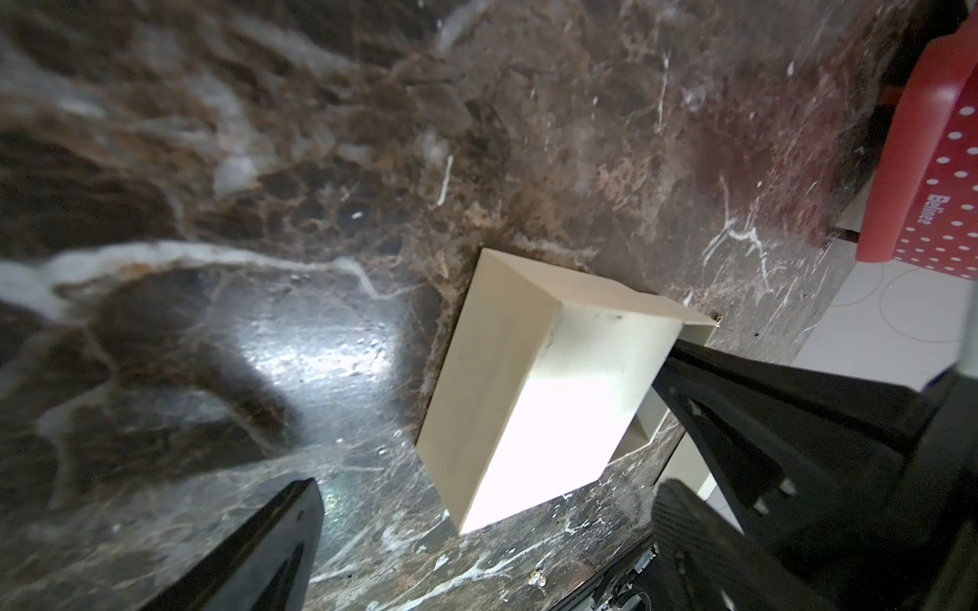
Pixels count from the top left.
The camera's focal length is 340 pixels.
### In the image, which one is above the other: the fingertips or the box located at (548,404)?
the box located at (548,404)

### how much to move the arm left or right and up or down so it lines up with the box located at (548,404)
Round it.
0.02 m right / 0.02 m up

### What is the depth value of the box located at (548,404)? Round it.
~0.10 m

